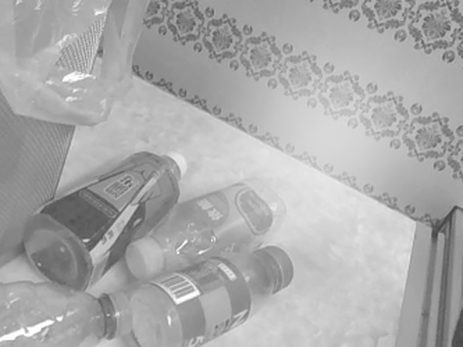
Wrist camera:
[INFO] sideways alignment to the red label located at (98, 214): Left 0.067 m
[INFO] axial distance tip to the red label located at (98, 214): 0.285 m
